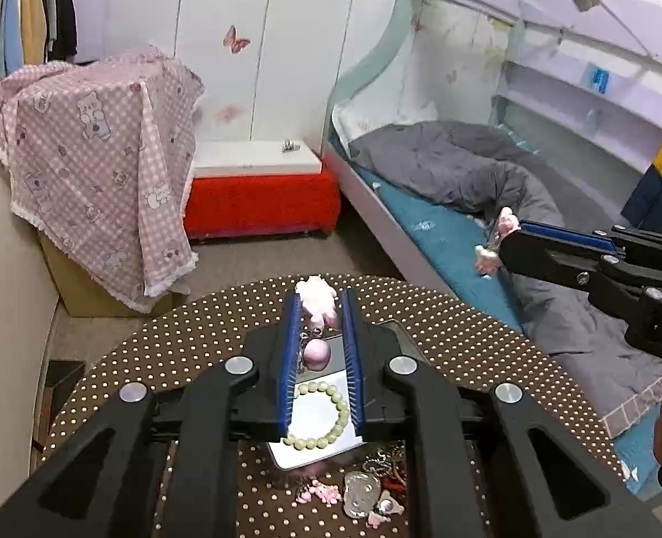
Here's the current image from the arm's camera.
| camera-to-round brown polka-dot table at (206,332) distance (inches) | 13.2 |
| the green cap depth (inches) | No green cap visible |
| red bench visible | Yes |
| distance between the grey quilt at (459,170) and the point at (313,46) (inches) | 34.6 |
